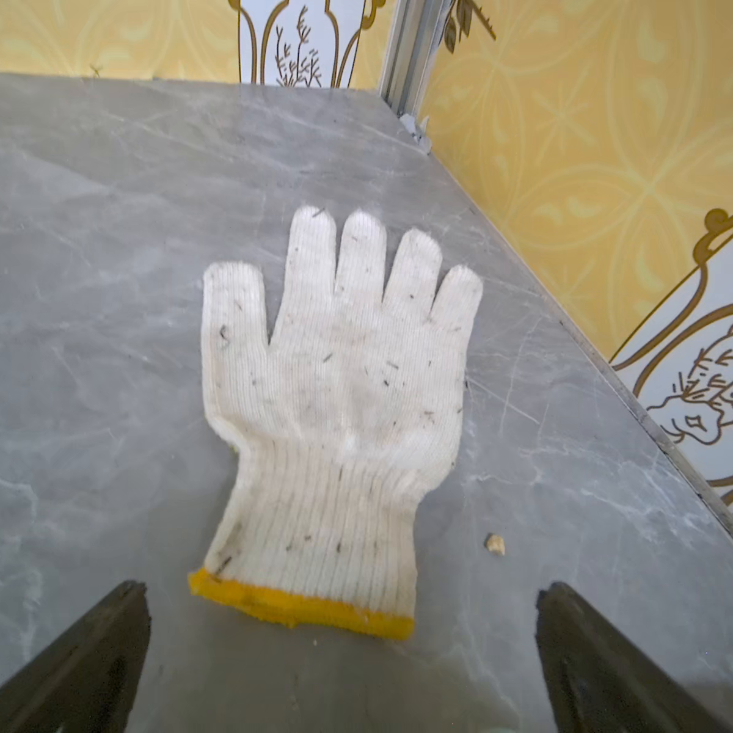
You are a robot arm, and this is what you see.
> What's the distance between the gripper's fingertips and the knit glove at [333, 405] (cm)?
About 10.2 cm
